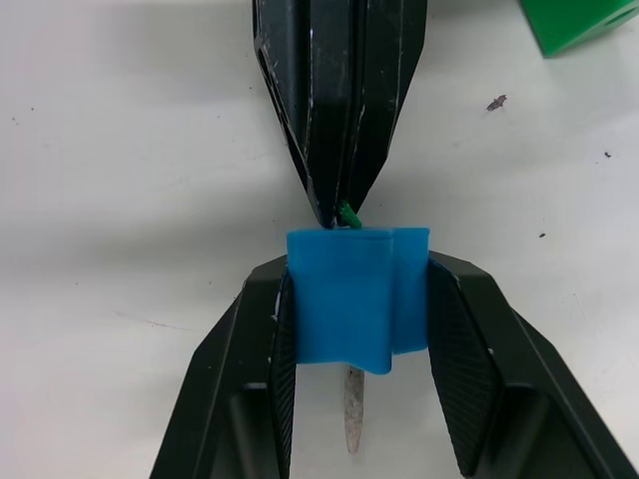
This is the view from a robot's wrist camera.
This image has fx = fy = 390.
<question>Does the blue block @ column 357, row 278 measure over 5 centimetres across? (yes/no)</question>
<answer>No</answer>
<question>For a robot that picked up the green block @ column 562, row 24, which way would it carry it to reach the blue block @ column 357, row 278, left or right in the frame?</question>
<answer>Left</answer>
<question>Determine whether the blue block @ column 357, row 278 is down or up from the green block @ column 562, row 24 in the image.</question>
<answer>Down</answer>
